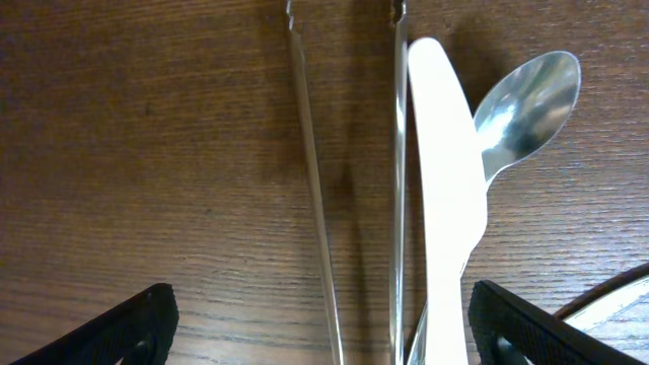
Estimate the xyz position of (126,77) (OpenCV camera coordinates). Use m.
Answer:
(-0.077, -0.041, 0.127)

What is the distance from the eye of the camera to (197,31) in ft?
0.398

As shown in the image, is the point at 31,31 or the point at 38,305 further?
the point at 38,305

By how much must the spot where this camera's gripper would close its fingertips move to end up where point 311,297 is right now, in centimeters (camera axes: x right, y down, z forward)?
(-0.5, 1.4, 4.2)

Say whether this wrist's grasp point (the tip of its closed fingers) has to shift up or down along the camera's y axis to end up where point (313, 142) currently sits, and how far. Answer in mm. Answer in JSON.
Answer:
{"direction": "up", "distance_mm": 49}

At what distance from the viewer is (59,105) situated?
13.2cm

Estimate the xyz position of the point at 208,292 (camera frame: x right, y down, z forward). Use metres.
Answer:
(-0.050, 0.047, 0.141)

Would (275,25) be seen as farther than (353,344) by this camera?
No

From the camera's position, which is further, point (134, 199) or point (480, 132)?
point (134, 199)

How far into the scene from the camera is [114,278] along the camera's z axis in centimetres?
14.4

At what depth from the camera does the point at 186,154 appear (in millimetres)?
130

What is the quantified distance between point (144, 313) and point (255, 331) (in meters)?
0.072

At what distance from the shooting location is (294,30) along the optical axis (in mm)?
118

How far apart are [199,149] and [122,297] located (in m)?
0.078

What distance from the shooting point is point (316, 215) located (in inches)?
5.13

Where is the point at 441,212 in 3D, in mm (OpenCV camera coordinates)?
(43, 11, 122)

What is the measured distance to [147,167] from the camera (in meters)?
0.133

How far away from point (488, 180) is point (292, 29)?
0.090 metres

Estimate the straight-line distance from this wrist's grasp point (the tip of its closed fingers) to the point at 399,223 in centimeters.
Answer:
4.8

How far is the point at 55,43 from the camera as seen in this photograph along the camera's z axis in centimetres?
12.7

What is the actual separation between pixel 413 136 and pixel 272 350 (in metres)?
0.108

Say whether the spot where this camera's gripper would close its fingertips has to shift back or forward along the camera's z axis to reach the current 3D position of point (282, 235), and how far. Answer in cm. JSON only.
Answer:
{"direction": "forward", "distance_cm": 3.8}

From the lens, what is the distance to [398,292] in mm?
133

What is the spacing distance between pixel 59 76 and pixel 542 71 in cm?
17.3

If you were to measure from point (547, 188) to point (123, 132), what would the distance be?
0.165 m
